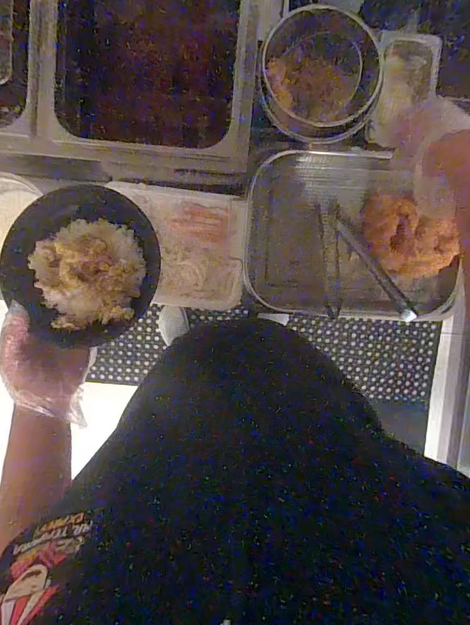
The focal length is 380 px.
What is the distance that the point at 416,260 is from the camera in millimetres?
672

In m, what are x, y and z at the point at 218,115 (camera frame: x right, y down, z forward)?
(-0.029, -0.342, 0.659)

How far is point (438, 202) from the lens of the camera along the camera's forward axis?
2.089 ft

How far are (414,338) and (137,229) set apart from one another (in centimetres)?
53.6

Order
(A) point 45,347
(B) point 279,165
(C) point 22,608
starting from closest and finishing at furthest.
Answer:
(C) point 22,608 → (A) point 45,347 → (B) point 279,165

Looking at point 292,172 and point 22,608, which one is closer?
point 22,608

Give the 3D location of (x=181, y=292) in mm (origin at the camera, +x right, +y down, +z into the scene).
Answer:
(-97, -37, 691)

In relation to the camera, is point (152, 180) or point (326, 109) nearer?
point (326, 109)

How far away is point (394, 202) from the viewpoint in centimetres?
66.0

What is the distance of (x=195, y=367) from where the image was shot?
66.6 cm

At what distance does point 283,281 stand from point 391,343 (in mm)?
231

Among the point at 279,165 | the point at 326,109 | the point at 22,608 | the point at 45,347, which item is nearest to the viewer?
the point at 22,608

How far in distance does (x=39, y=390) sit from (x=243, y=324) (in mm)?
360

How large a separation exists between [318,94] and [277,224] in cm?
21.7

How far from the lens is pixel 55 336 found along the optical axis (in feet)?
1.507

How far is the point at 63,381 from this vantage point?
18.47 inches

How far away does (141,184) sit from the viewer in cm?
68.7

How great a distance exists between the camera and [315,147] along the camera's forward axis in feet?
2.174

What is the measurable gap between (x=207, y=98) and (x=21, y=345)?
49.7 centimetres

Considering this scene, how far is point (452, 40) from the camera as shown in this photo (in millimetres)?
616

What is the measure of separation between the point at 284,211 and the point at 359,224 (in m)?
0.136

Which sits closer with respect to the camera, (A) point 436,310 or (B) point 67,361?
(B) point 67,361

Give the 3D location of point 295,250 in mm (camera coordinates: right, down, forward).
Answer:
(113, -117, 714)
